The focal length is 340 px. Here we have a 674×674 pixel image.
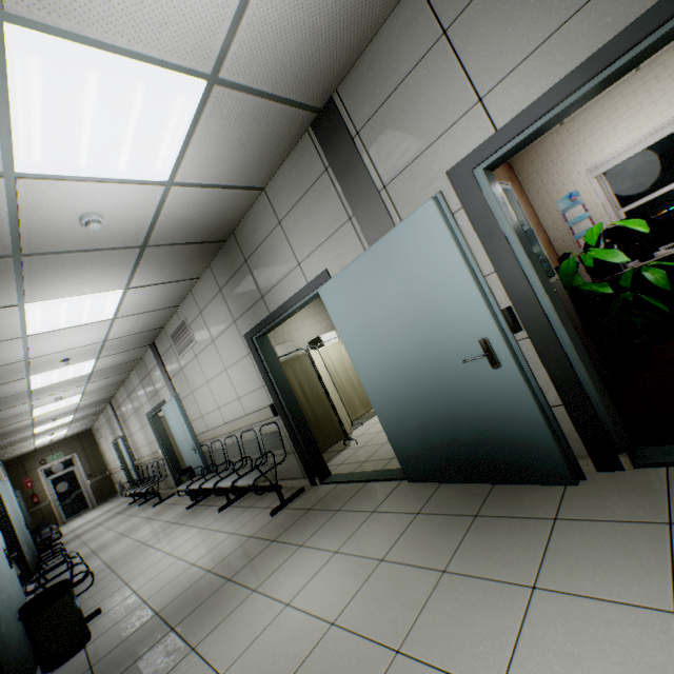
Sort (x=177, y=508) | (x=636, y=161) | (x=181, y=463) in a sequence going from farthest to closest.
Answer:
(x=181, y=463) > (x=177, y=508) > (x=636, y=161)

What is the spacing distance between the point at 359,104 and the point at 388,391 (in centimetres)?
232

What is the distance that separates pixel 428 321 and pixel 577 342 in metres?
0.94

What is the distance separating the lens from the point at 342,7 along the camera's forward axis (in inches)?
81.3

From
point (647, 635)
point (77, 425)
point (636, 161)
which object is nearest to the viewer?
point (647, 635)

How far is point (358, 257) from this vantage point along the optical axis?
2789 millimetres

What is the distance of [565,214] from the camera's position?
5.94m

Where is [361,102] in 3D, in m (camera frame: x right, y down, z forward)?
(0.19, -1.79, 2.57)

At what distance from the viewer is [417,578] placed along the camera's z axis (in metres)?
1.97

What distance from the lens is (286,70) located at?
2303 mm

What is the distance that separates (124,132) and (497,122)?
2361 millimetres

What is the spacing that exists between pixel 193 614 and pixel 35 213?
131 inches

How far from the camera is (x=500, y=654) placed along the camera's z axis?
137cm

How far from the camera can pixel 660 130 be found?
4918 mm

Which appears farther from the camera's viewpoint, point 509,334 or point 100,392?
point 100,392

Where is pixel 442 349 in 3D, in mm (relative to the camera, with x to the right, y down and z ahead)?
(775, 89, 2469)

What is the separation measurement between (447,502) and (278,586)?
1.43 metres

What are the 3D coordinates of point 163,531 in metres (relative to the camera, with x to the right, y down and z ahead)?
(-2.88, 3.23, 5.61)

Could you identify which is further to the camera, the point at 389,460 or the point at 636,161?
the point at 636,161

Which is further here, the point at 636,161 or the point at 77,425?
the point at 77,425

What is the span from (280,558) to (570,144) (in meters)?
7.31

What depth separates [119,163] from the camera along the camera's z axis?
2416 millimetres

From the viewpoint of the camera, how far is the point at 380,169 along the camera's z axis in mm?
2617
